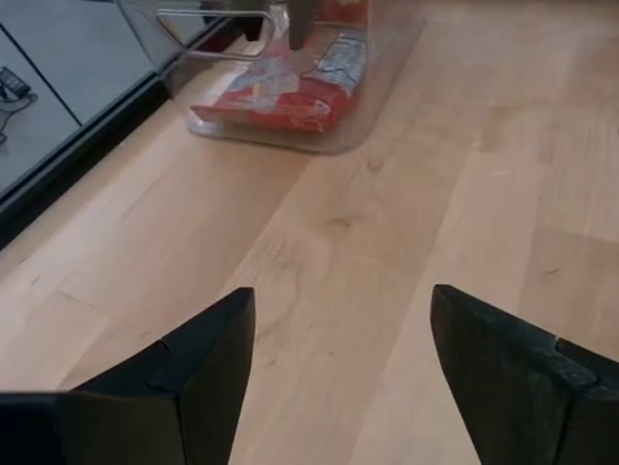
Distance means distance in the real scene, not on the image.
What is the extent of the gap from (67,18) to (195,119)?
3.31 m

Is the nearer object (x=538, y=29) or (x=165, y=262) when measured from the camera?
(x=165, y=262)

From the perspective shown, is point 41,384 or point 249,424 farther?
point 41,384

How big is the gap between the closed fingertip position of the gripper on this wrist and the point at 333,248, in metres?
0.12

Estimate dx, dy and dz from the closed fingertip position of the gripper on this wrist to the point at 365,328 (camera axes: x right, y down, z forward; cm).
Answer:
(1.7, 2.5, 8.6)

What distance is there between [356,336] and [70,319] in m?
0.15

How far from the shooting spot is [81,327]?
21.9 centimetres

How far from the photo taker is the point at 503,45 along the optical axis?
33.9 cm

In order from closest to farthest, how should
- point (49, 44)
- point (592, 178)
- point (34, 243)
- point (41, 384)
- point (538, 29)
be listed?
point (41, 384) < point (592, 178) < point (34, 243) < point (538, 29) < point (49, 44)

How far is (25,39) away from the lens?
273.1 centimetres

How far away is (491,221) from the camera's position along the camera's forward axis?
22.5 centimetres

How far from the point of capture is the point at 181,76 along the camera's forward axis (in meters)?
0.36

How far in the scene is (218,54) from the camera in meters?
0.39

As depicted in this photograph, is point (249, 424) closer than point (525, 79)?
Yes

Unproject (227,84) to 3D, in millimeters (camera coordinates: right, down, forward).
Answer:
(-70, -126, 357)

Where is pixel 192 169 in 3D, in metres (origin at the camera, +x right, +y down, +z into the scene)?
(-0.082, -0.044, 0.292)

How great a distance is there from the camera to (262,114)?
0.28m

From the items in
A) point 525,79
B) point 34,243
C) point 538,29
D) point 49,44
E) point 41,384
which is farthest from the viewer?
point 49,44

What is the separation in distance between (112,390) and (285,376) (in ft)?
0.45

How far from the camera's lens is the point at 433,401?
17.0cm

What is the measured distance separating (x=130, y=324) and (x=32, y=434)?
0.20m

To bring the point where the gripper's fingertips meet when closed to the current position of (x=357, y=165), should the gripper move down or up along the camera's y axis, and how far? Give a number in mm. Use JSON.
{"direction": "up", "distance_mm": 63}

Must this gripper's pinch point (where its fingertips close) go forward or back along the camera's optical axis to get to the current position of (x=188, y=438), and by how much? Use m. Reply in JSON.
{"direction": "back", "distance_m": 0.047}

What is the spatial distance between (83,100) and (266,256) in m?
2.28

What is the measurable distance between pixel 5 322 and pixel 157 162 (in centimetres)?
13.9

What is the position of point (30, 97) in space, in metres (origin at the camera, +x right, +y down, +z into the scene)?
(-1.503, -0.726, 2.224)

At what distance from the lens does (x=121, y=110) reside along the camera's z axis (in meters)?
0.32
